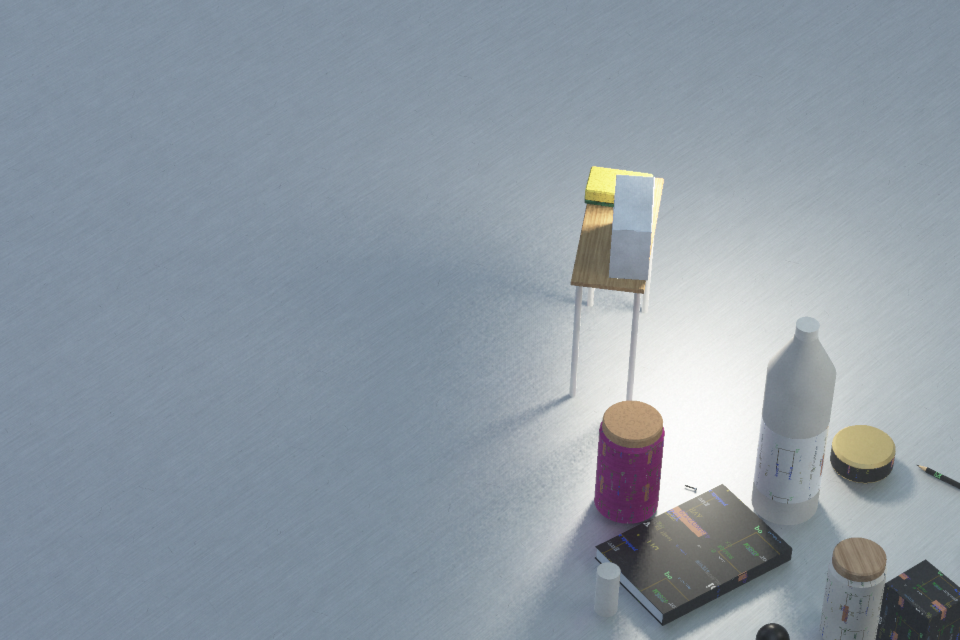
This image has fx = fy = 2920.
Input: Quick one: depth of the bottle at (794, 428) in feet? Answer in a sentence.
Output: I'd say 12.2 ft.
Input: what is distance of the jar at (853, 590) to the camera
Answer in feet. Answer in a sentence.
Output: I'd say 11.7 ft.
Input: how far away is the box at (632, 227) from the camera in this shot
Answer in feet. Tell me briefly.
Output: Maybe 12.5 ft.
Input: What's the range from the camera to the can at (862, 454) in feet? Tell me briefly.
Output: Roughly 12.7 ft.
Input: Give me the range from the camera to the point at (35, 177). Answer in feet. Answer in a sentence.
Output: It's 14.2 ft away.
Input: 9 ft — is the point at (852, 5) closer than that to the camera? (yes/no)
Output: No.
